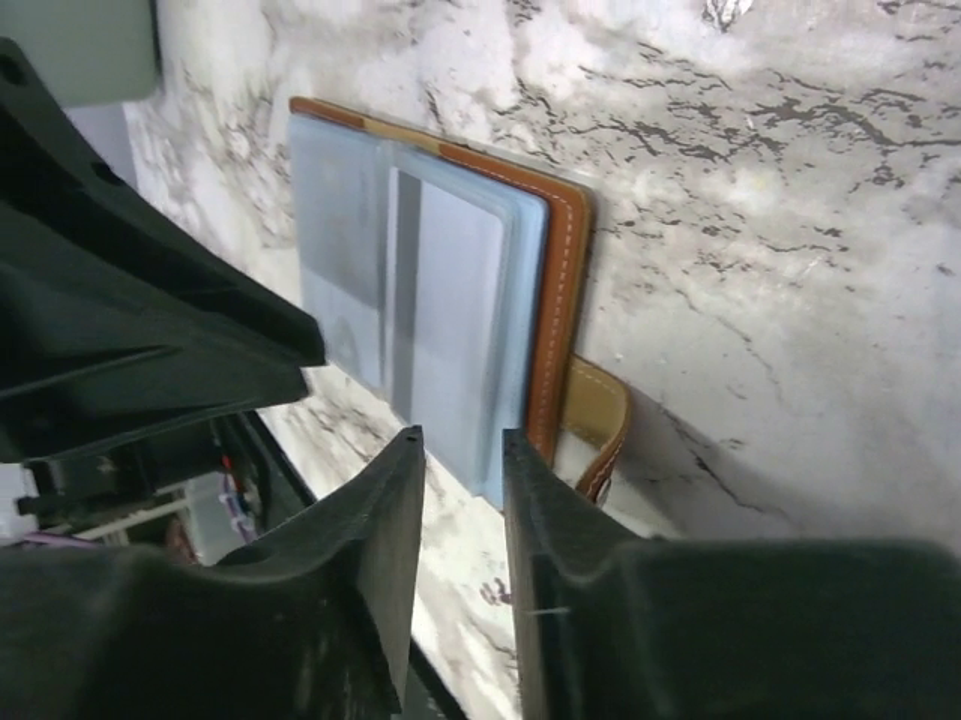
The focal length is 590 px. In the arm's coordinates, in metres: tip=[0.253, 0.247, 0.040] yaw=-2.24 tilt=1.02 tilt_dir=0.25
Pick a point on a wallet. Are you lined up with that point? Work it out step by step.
Wallet: pixel (578, 398)
Where the gripper would land if lowered straight down: (518, 422)
Offset right in the image ≈ 0.016 m
Offset up in the image ≈ 0.010 m
Image right, in the arm's axes = (cos(yaw), sin(yaw)) = (cos(-2.24), sin(-2.24)) = (-0.620, -0.784)
Image up, in the arm's axes = (-sin(yaw), cos(yaw)) = (0.784, -0.620)
Move = offset right · image right + offset up · image up = 0.016 · (-0.620, -0.784) + 0.010 · (0.784, -0.620) = (-0.002, -0.019) m
Goal = tip + move = (0.253, 0.247) + (-0.002, -0.019) = (0.251, 0.228) m
Length of the move = √((-0.002)² + (-0.019)²) = 0.019 m
Lined up (within 0.02 m)? 0.019 < 0.02, so yes
